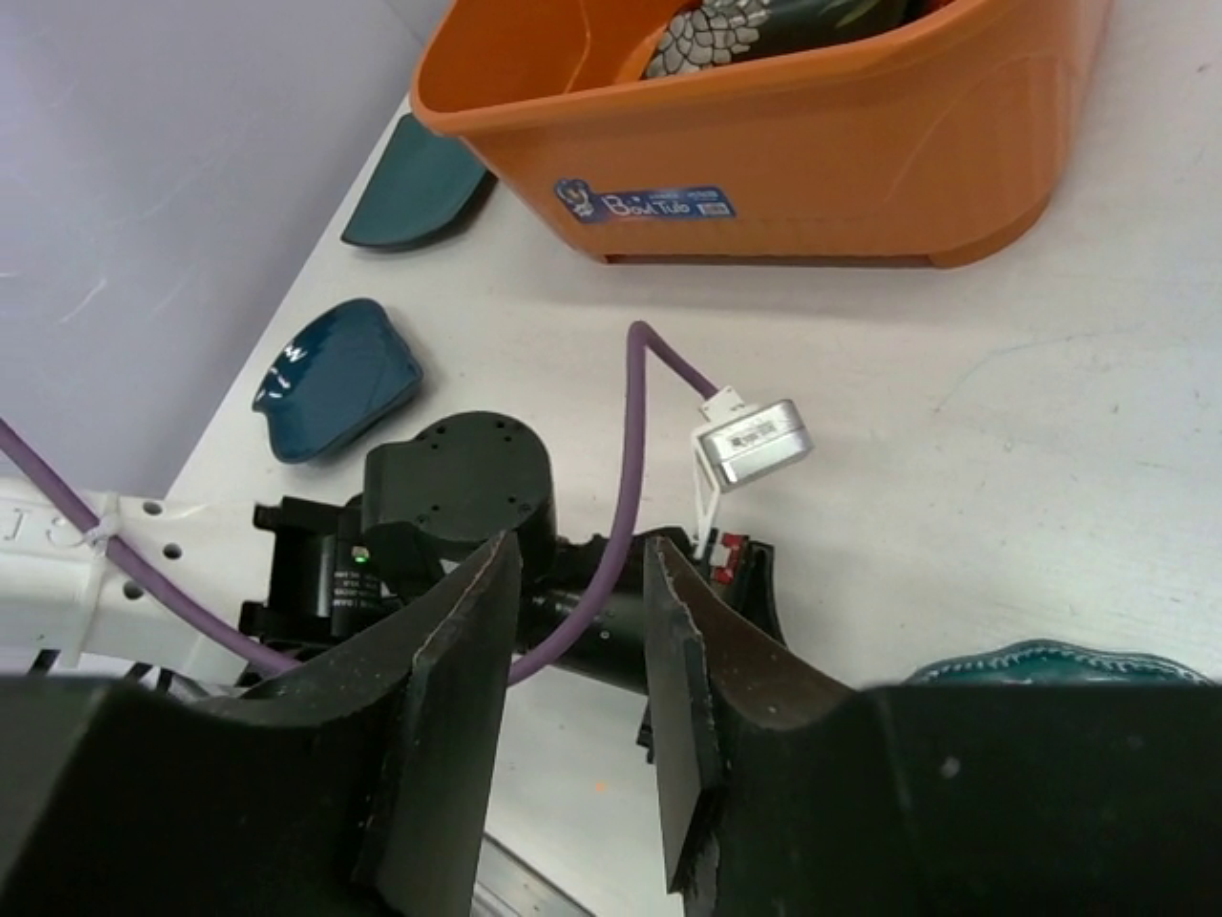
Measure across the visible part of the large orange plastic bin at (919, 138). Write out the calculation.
True span ≈ 33.3 cm
Opposite edges: (440, 132), (1074, 132)
Span in pixels = 1074 - 440 = 634 px
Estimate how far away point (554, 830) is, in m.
0.397
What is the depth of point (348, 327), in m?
0.670
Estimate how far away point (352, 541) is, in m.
0.320
